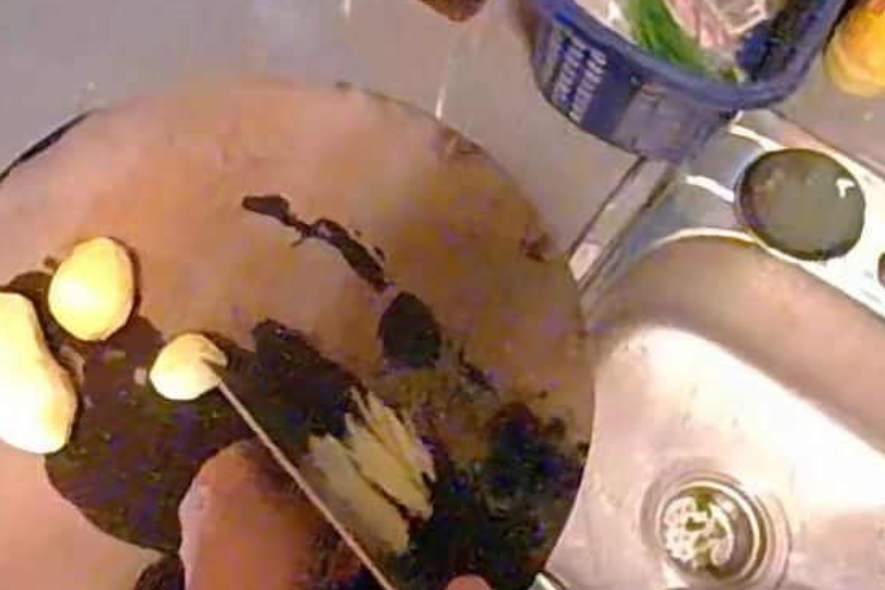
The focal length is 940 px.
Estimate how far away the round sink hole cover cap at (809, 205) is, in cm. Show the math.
Edge pixels: (735, 205), (866, 205)
Actual size ≈ 8.8 cm
Size in the image = 866 - 735 = 131 px
Depth = focal length * actual size / size in the image = 940 * 8.8 / 131 = 63.1 cm
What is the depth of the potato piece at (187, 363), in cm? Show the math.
Edge pixels: (151, 366), (226, 366)
Actual size ≈ 4.0 cm
Size in the image = 226 - 151 = 75 px
Depth = focal length * actual size / size in the image = 940 * 4.0 / 75 = 50.1 cm
